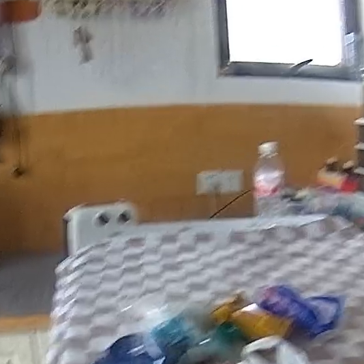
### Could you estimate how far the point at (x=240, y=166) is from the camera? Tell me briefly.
Close to 6.6 feet.

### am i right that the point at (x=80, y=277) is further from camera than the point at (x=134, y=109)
Nope.

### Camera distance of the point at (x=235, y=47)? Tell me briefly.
Its depth is about 6.7 feet.

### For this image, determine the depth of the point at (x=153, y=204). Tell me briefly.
Depth: 6.4 feet.

